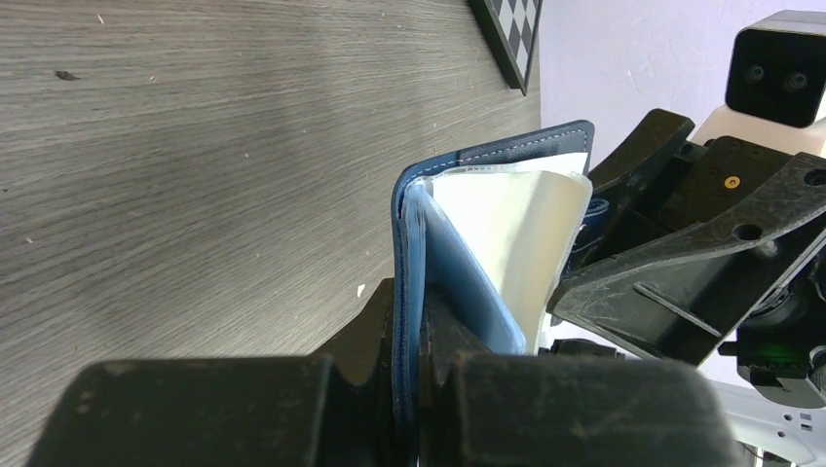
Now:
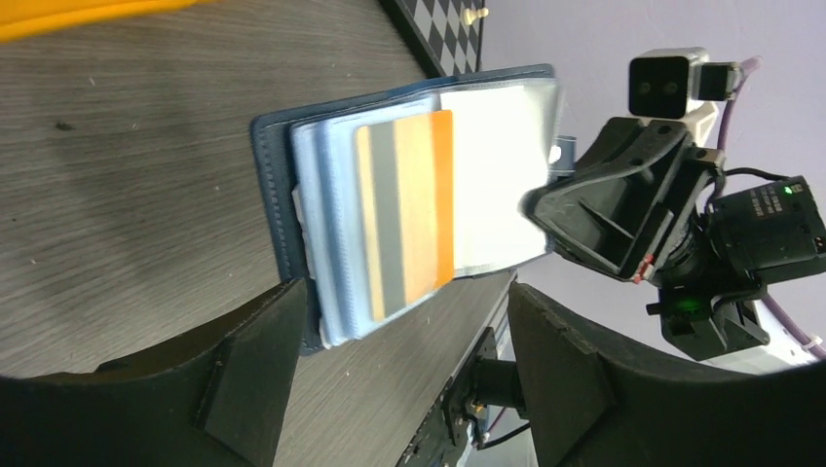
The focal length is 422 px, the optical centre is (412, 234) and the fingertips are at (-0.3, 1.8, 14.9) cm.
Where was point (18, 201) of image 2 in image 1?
[10, 168]
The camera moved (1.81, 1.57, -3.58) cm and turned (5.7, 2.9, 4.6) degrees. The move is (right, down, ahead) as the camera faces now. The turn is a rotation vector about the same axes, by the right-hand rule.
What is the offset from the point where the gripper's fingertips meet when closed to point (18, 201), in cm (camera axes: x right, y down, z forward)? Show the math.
Same point in image 1: (10, 168)
Lens distortion: small
With the camera's turn undone = (10, 168) rotated by (-5.7, -2.9, -4.6) degrees = (-32, 243)
Disparity in x = -32 - 18 = -50 px
Pixels from centre = -32 - 412 = -444 px
Depth = (focal length * move right - pixels from centre * move ahead) / disparity = (422 * 1.81 - (-444) * (-3.58)) / (-50) = (763.82 - 1589.52) / (-50) = -825.7 / (-50) = 16.5 cm
Right of the camera ~ -15.7 cm
Down from the camera ~ -1.3 cm
From the fingertips = (right, down, depth) - fingertips = (-15.7, -1.3, 16.5) - (-0.3, 1.8, 14.9) = (-15.4, -3.1, 1.6) cm
Between the fingers? no
